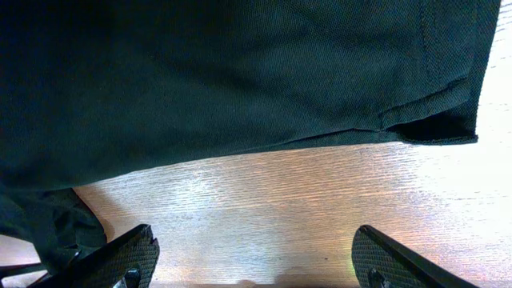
how far left-right is the black fabric @ (148, 84) relative to the hand
(Unit: mm) A rough figure will do. Write numbers in words.
Left seventy millimetres.
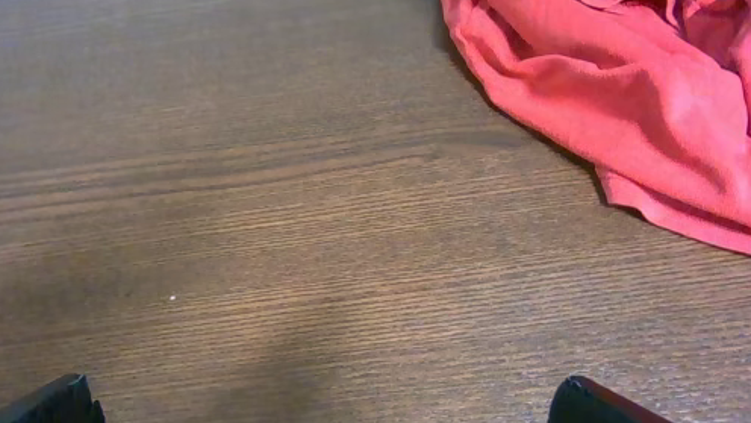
how far left-right is the red garment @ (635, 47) relative to the hand
(Unit: mm) A rough figure will do. Write numbers in words.
Right one hundred forty-two millimetres.
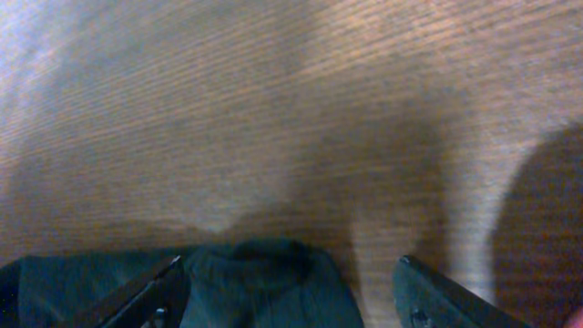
how far left-right is the grey garment @ (266, 282) relative to the hand
(Unit: mm) A rough figure will do. Write numbers in words.
Left eight millimetres.
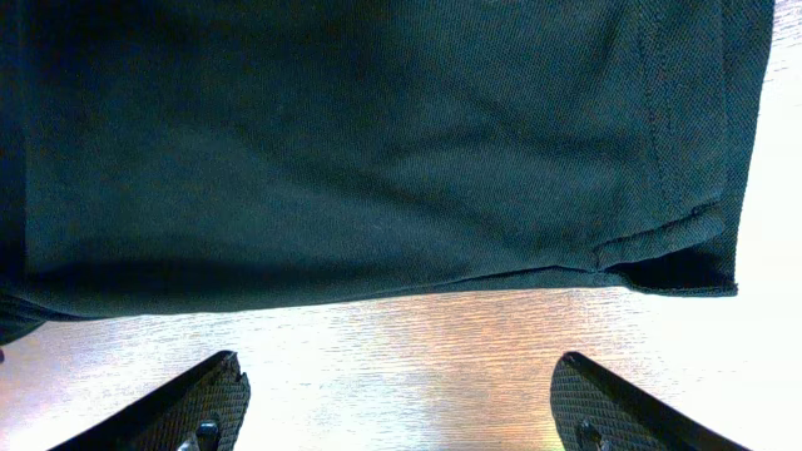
how far left-right is the black fabric @ (273, 154) relative to the hand
(Unit: mm) A rough figure will do. Write numbers in words.
Left fifty-three millimetres.
